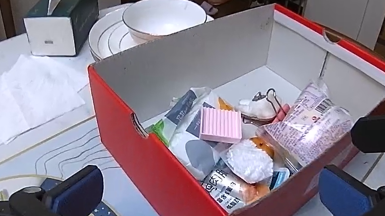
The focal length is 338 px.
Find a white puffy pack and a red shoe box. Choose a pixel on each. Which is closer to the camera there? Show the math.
White puffy pack: at (251, 161), depth ≈ 31.7 cm
Red shoe box: at (170, 184), depth ≈ 25.1 cm
Comparison: 25.1 < 31.7
Closer: red shoe box
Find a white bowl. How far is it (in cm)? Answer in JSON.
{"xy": [164, 18], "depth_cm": 48.5}
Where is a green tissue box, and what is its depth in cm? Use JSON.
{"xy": [63, 22], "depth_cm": 47.2}
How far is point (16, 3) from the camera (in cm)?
107.6
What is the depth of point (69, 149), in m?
0.365
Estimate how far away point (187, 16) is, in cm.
48.3
